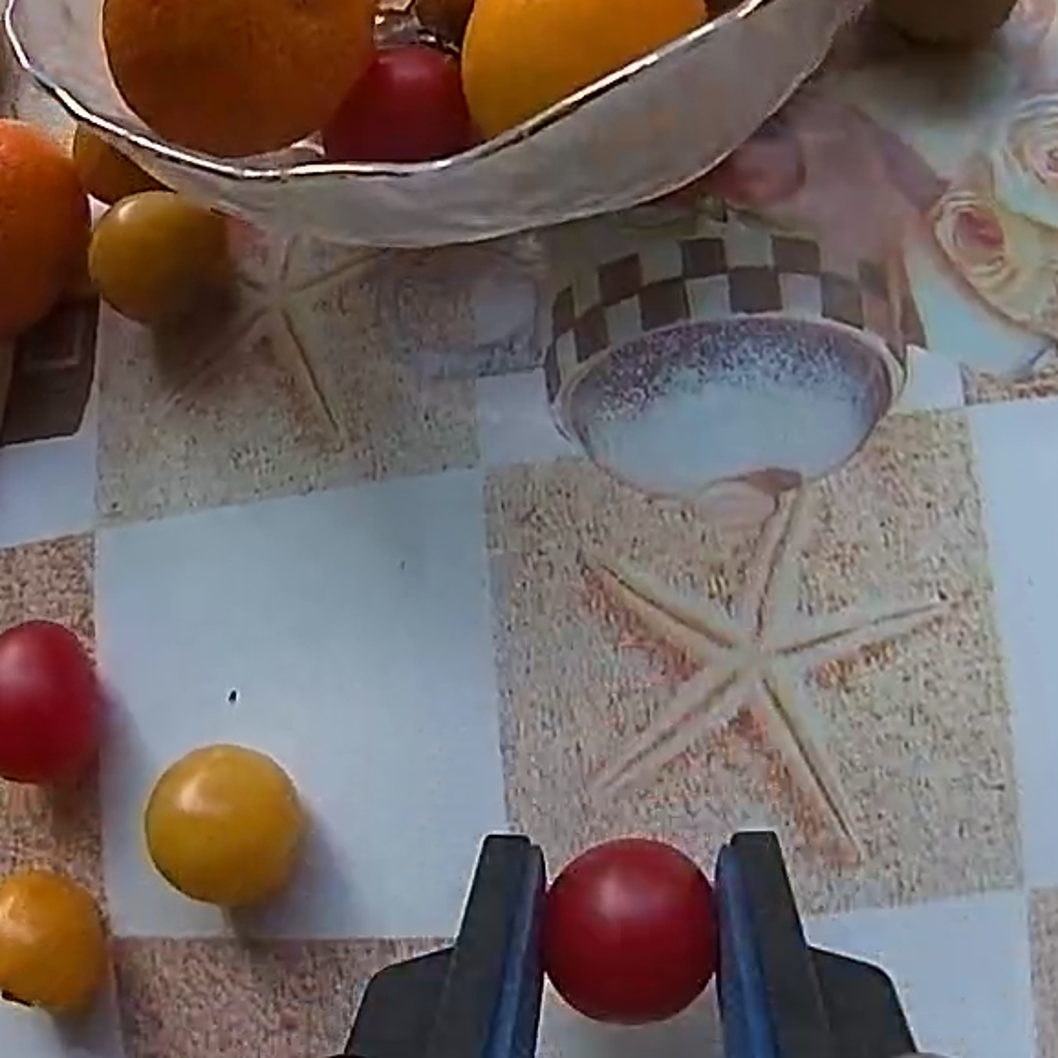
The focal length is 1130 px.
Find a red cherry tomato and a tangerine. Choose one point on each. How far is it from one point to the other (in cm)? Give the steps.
Red cherry tomato: pixel (625, 928), depth ≈ 11.3 cm
Tangerine: pixel (238, 11), depth ≈ 11.4 cm
Difference across the image ≈ 11.2 cm
Depth difference = 11.4 - 11.3 = 0.1 cm
Total distance = √(difference across the image² + depth difference²) = √(11.2² + 0.1²) = 11.2 cm
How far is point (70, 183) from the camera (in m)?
0.161
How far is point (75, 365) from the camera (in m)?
0.173
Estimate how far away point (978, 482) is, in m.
0.142
